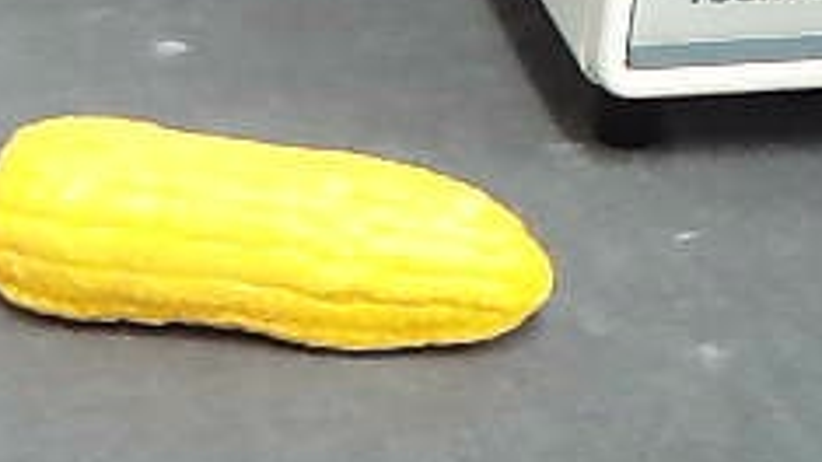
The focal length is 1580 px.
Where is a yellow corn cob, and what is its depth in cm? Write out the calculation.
Pixel: (103, 218)
Edge pixels: (251, 332), (272, 144)
Size in the image = sqrt((272 - 251)^2 + (332 - 144)^2) = 189 px
True size ≈ 4.4 cm
Depth = focal length * true size / size in the image = 1580 * 4.4 / 189 = 36.8 cm
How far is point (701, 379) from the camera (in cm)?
35.3
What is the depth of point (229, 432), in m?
0.34
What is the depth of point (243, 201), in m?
0.35
